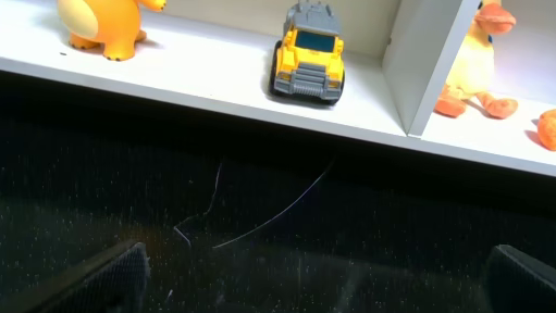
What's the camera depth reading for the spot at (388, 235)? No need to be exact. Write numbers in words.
three hundred twenty-six millimetres
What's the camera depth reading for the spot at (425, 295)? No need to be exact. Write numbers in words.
two hundred seventy-six millimetres
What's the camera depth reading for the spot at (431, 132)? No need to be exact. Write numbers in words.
three hundred nine millimetres
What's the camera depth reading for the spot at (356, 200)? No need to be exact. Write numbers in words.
three hundred sixty-one millimetres
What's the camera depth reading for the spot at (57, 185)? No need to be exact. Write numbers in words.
three hundred twenty millimetres
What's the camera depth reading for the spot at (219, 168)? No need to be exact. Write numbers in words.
three hundred seventy-three millimetres
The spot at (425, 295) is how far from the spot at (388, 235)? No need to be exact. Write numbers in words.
sixty-four millimetres
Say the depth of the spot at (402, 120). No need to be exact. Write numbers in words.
three hundred fifteen millimetres
